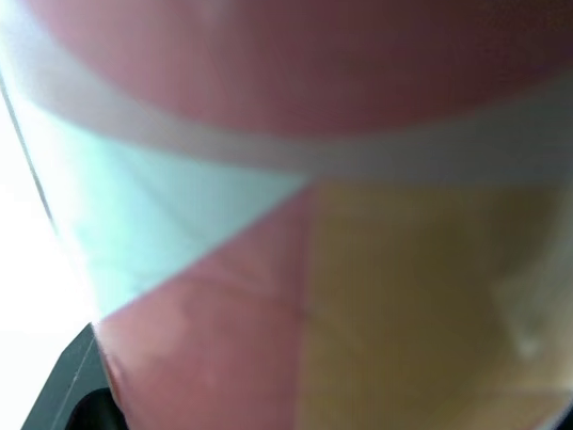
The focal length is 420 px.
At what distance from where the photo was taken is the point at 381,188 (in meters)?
0.053

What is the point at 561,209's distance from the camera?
0.192 ft

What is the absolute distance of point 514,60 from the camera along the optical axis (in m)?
0.052

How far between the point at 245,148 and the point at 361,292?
0.024 metres

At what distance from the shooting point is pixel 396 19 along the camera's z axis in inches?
1.99

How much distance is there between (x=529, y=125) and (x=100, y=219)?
0.195ft

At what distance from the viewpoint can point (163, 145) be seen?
0.055 m

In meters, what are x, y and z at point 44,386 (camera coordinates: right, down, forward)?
(-0.038, 0.027, 0.063)

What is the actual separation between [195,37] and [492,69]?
0.037 m

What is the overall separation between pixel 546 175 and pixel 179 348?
0.056 metres

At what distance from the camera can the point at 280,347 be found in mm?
57

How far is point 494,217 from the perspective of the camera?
5.5 cm

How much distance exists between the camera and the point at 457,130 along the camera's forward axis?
0.172 ft

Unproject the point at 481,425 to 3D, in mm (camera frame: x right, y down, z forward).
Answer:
(30, 32, 64)

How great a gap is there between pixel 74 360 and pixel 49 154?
3.5 cm

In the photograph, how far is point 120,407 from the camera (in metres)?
0.068

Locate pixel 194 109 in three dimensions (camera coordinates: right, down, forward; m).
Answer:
(-0.012, -0.014, 0.054)

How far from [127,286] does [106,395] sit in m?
0.019
